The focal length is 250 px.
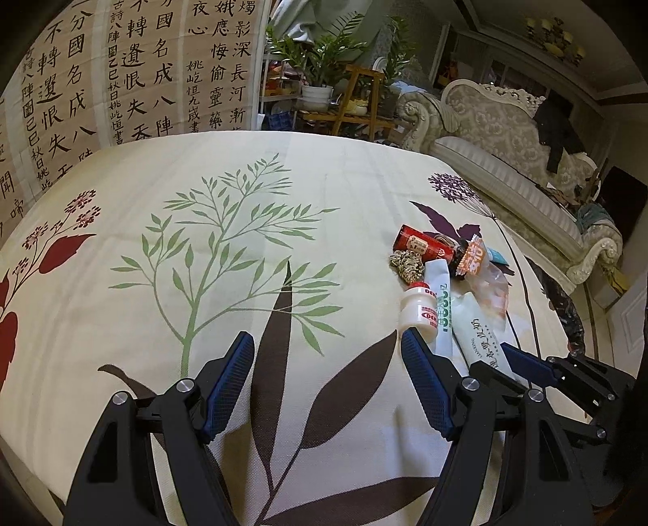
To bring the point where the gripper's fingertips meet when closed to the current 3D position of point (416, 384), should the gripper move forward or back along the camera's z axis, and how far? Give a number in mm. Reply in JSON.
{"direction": "back", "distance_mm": 34}

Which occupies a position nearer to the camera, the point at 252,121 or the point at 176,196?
the point at 176,196

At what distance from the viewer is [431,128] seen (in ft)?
4.287

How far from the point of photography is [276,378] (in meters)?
0.125

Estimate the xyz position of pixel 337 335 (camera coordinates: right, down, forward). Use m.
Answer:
(0.007, 0.039, 0.150)

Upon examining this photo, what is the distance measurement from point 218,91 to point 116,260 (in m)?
0.888

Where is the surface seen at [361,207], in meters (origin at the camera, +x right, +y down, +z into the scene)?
(0.036, -0.067, 0.251)

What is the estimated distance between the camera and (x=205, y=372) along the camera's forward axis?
0.270ft

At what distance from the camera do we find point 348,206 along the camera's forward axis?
248 millimetres

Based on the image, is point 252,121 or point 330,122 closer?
point 252,121

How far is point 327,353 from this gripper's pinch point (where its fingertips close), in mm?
17

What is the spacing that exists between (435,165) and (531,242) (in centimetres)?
139.3

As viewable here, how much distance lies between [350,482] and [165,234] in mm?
224

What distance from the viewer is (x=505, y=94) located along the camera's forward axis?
4.234 feet

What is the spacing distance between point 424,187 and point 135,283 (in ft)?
1.159

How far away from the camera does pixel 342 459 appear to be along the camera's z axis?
0.100 meters

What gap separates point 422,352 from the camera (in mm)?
96

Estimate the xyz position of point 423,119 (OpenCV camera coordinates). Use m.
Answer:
(0.619, -0.985, 1.297)

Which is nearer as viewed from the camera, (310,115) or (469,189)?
(469,189)

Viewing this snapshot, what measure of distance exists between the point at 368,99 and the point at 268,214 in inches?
47.64

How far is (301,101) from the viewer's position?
1007 millimetres

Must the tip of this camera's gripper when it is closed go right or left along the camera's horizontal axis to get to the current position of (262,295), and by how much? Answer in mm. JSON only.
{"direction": "left", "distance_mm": 43}

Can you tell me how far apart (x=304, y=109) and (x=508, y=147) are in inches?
64.12

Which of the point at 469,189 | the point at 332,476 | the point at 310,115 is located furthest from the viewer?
the point at 310,115

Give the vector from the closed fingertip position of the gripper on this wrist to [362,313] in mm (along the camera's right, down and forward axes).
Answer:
(24, -7, 34)

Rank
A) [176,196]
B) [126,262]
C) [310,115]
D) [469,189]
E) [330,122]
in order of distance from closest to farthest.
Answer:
[126,262] < [176,196] < [469,189] < [310,115] < [330,122]

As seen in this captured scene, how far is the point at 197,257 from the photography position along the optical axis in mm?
171
